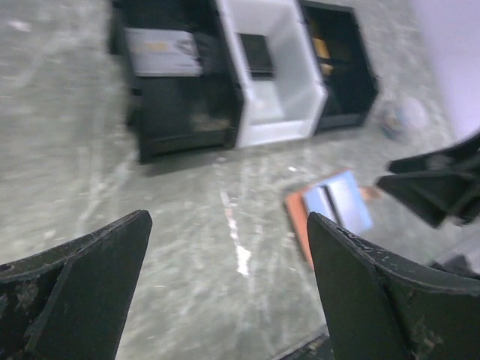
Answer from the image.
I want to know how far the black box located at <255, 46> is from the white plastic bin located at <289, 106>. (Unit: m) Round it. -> Around 0.10 m.
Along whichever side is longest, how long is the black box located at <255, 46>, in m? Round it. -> That's around 0.07 m.
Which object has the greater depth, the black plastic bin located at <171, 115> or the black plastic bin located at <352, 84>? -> the black plastic bin located at <352, 84>
